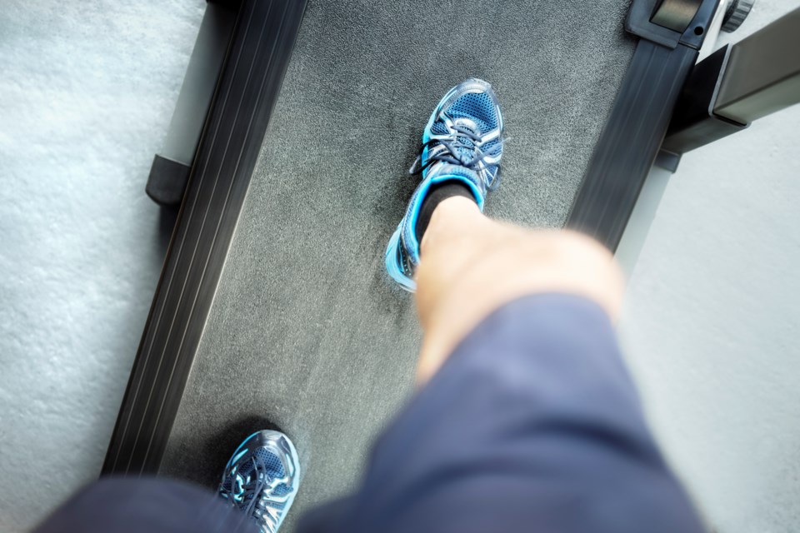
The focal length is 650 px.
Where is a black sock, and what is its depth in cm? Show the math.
Pixel: (435, 201)
Endpoints: (414, 228), (461, 181)
Apparent span = √((461 - 414)² + (228 - 181)²) = 66 px
Physical span ≈ 8.4 cm
Distance = focal length × physical span / apparent span = 650 × 8.4 / 66 = 82.7 cm
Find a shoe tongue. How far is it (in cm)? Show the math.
Pixel: (454, 171)
Endpoints: (432, 167), (479, 176)
Apparent span = √((479 - 432)² + (176 - 167)²) = 48 px
Physical span ≈ 6.3 cm
Distance = focal length × physical span / apparent span = 650 × 6.3 / 48 = 85.3 cm
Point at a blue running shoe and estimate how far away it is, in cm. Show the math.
Pixel: (450, 159)
Endpoints: (393, 279), (488, 84)
Apparent span = √((488 - 393)² + (279 - 84)²) = 217 px
Physical span ≈ 29.0 cm
Distance = focal length × physical span / apparent span = 650 × 29.0 / 217 = 86.9 cm
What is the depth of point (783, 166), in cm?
96.3
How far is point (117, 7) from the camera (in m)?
0.937
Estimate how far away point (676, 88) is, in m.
0.870
